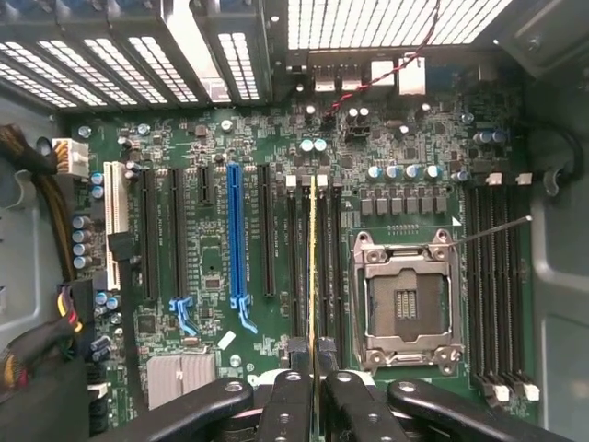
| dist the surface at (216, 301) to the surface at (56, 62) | 16.8 centimeters |
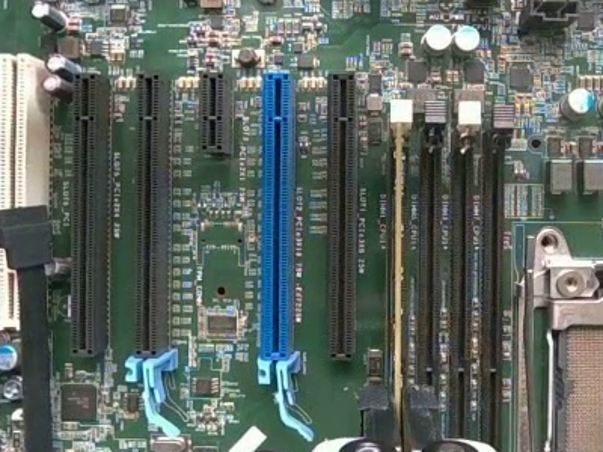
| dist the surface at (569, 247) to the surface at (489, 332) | 3.8 centimeters |
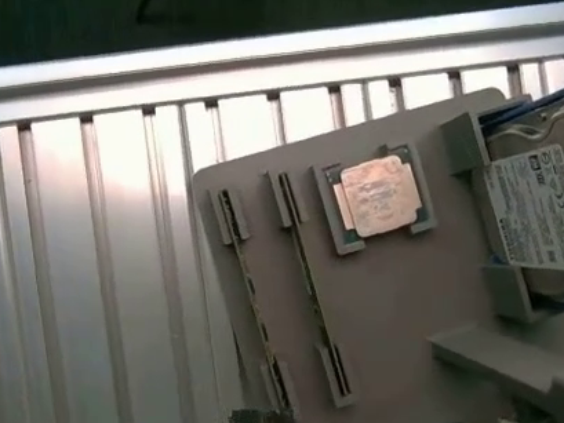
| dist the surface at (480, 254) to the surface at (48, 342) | 27.9 centimeters |
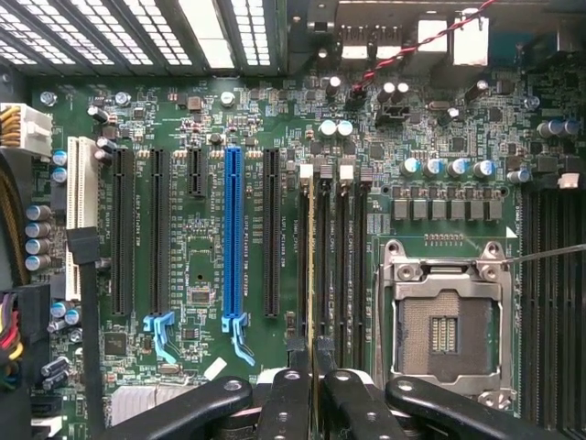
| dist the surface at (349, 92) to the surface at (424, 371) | 16.0 centimeters |
